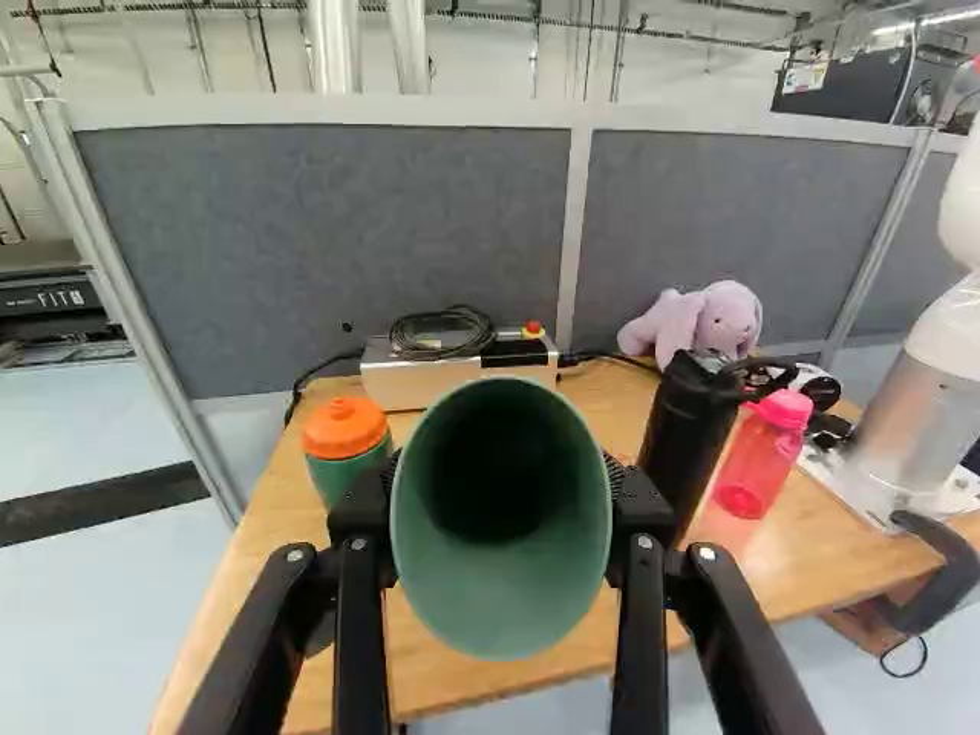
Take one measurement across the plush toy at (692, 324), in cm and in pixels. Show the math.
Actual span ≈ 29.8 cm
Edge pixels: (618, 334), (762, 315)
Span in the image = sqrt((762 - 618)^2 + (334 - 315)^2) = 145 px
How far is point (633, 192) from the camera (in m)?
0.769
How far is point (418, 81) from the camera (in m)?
1.262
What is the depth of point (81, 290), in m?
2.273
